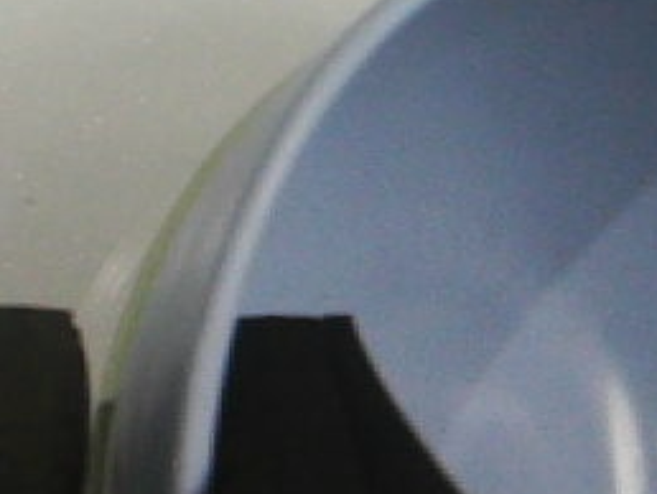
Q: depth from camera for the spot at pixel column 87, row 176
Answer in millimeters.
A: 200 mm
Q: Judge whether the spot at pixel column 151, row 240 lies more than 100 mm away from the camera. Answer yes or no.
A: yes
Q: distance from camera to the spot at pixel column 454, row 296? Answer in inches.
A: 7.0 in
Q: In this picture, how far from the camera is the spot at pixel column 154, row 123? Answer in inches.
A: 8.0 in
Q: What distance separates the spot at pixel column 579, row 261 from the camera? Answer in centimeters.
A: 18.4 cm
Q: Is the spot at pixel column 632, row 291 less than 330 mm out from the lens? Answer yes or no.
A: yes
